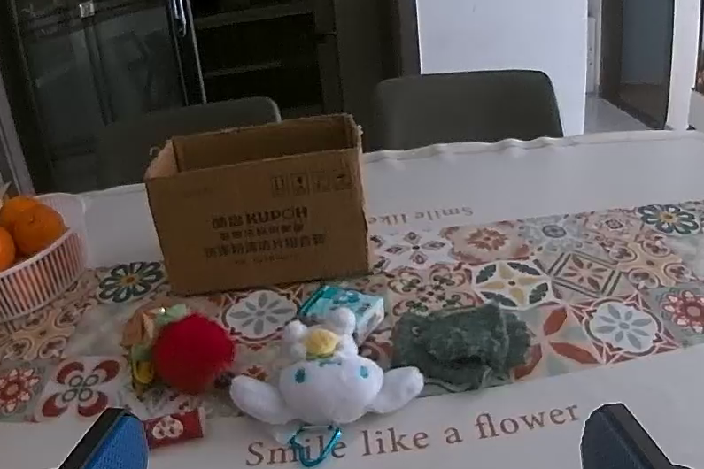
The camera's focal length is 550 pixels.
Q: Imagine showing someone this image flipped left-to-right; which object would they see farther right, the white plush toy or the red fluffy pompom?
A: the red fluffy pompom
Q: If the wrist camera rolled 180 degrees about its lens axis, on which side of the red fluffy pompom would the white plush toy appear, left or right?
A: left
Q: On a centred gripper, which side is a bumper pad against the dark green knitted cloth located at [465, 350] least needed, left or right?
A: left
Q: For someone standing behind the camera and looking the same way, is the dark green knitted cloth located at [465, 350] to their left or right?
A: right
